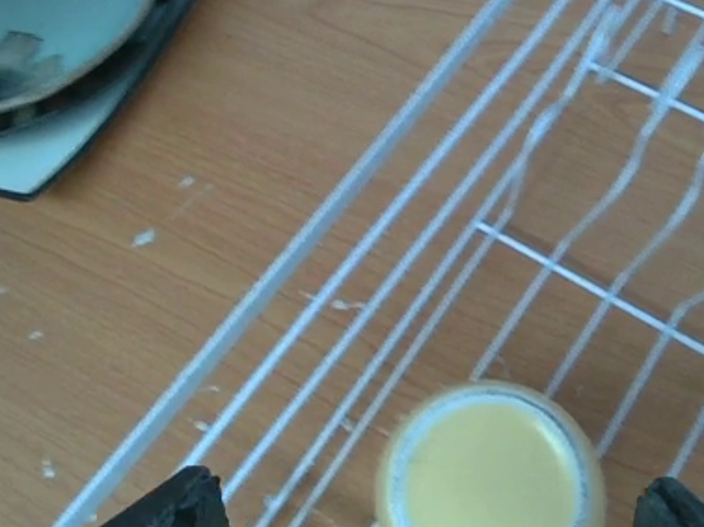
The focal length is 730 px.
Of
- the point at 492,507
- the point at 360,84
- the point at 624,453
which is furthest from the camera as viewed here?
the point at 360,84

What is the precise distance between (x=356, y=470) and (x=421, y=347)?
0.063 metres

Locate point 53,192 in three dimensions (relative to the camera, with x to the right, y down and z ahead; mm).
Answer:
(-164, -39, 419)

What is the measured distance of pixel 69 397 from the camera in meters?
0.363

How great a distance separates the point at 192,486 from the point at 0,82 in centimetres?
39.2

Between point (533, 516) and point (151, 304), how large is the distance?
24.2 centimetres

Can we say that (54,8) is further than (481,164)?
Yes

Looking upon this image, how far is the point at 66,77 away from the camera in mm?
391

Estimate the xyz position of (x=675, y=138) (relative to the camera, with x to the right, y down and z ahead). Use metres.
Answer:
(0.170, -0.066, 0.367)

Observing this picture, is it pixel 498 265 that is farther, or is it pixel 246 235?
pixel 246 235

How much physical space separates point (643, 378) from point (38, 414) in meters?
0.283

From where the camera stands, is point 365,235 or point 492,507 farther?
point 365,235

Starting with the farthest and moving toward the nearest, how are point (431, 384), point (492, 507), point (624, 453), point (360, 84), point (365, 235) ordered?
point (360, 84) > point (365, 235) > point (431, 384) > point (624, 453) > point (492, 507)

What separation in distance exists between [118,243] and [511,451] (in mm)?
265

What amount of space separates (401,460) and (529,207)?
0.195 metres

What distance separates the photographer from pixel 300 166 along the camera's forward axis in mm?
399

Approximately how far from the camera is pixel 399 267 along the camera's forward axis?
360 mm

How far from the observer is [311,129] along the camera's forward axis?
40.9 centimetres

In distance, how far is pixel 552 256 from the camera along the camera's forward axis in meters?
0.348

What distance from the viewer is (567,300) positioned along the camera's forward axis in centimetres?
34.0

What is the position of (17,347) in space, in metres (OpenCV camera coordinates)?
(-0.165, 0.042, 0.380)

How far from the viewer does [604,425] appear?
312mm

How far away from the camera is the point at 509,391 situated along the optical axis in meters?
0.207
